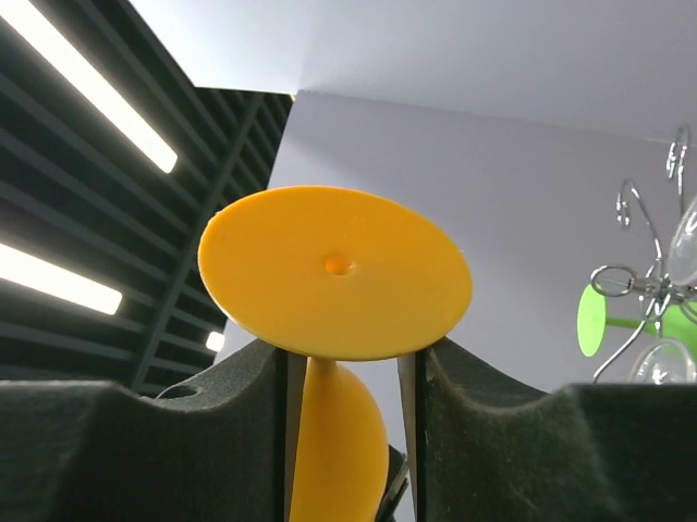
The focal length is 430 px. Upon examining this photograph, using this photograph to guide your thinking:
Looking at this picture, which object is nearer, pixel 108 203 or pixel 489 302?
pixel 489 302

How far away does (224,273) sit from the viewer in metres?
0.112

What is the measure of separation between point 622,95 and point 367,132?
471 millimetres

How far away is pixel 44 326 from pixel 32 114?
2.888 ft

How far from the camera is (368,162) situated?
89.4 centimetres

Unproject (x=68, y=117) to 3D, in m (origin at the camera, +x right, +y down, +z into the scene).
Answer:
(-1.137, -0.589, 1.669)

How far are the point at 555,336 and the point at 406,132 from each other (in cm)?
49.6

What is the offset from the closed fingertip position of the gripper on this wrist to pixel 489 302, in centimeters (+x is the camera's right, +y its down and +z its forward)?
(24.1, 4.9, 61.7)

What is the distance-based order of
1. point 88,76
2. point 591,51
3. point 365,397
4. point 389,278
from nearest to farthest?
1. point 389,278
2. point 365,397
3. point 591,51
4. point 88,76

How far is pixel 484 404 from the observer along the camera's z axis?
0.062 m

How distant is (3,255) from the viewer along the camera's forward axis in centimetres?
152.8

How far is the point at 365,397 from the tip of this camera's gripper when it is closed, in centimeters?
3.7

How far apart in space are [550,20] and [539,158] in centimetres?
26.1

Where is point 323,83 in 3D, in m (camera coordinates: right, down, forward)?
(-0.068, -0.396, 0.917)

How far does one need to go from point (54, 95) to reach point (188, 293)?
1.308 meters

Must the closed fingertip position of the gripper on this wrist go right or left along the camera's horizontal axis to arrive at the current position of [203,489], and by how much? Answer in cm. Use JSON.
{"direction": "left", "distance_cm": 2.0}

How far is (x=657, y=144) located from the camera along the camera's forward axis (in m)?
0.793

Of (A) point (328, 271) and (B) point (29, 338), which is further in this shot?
(B) point (29, 338)

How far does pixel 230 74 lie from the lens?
0.979 m

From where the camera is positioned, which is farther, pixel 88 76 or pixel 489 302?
pixel 88 76

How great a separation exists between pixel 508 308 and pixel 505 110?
1.294ft

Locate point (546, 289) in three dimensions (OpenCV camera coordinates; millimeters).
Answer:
(337, 41, 754)

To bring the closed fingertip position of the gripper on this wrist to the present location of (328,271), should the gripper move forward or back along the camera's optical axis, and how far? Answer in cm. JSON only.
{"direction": "back", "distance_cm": 3.0}

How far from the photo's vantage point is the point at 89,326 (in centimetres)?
202.6

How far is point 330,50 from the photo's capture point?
0.816 metres

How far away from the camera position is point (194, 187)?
2.430 meters

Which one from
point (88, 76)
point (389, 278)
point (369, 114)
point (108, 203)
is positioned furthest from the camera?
point (108, 203)
